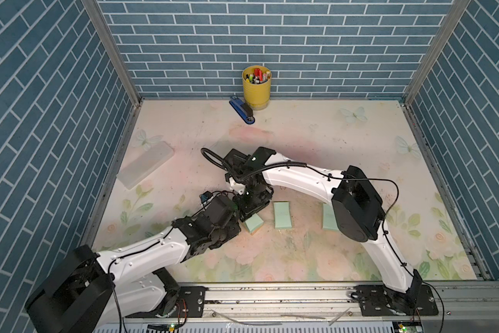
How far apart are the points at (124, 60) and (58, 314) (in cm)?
90.1
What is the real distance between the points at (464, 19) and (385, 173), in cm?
57.2
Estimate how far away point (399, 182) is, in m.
1.002
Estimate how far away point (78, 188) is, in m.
0.878
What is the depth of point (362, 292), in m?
0.764
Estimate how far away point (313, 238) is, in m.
0.865
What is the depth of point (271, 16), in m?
0.980
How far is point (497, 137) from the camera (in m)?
0.804
